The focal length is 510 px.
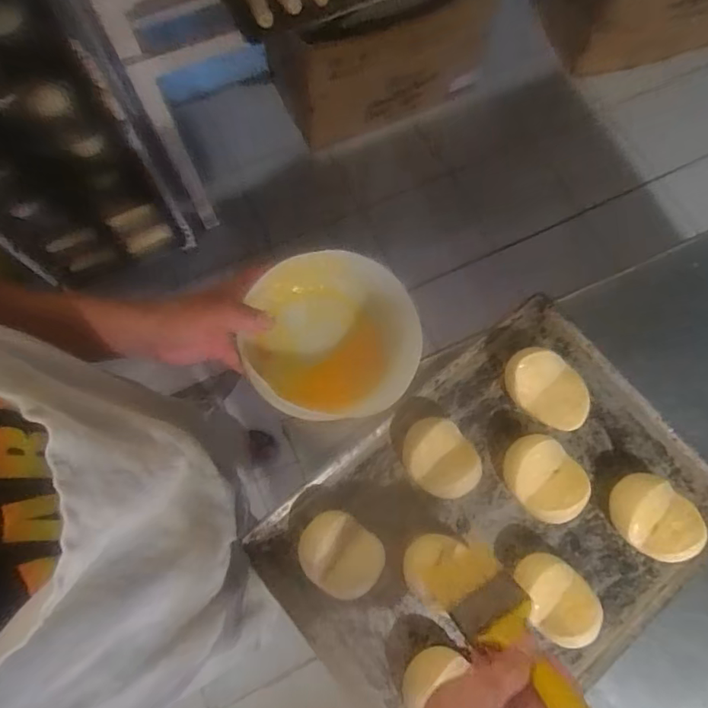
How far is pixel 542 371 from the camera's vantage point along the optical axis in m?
0.552

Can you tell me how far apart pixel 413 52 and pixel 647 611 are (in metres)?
1.375

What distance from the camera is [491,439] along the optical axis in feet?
1.898

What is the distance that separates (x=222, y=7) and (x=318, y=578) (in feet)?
3.570

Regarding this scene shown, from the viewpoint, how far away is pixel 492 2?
1282 mm

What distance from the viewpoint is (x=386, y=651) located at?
1.703ft

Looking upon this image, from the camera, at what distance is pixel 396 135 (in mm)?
1653

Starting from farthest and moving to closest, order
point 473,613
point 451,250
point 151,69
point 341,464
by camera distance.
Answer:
point 451,250 → point 151,69 → point 341,464 → point 473,613

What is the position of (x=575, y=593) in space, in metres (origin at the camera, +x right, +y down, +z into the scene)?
(0.219, 0.237, 0.507)

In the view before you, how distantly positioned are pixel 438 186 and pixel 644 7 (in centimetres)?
81.0

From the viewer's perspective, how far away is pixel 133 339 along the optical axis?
1.511 ft

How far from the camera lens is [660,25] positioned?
1.670 metres

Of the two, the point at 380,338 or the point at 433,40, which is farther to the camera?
the point at 433,40

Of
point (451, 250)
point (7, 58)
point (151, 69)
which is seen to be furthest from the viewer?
point (451, 250)

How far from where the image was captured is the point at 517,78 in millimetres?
1697

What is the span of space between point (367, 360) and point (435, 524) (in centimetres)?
19.6

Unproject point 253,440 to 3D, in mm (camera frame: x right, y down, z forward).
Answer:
(-281, 240, 1426)

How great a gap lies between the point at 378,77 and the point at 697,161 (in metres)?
1.085

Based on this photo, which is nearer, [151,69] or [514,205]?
[151,69]

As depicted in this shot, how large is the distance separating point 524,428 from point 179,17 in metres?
1.047

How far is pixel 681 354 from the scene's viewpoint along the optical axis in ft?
1.998

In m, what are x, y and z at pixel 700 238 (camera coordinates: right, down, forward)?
(0.459, -0.153, 0.678)
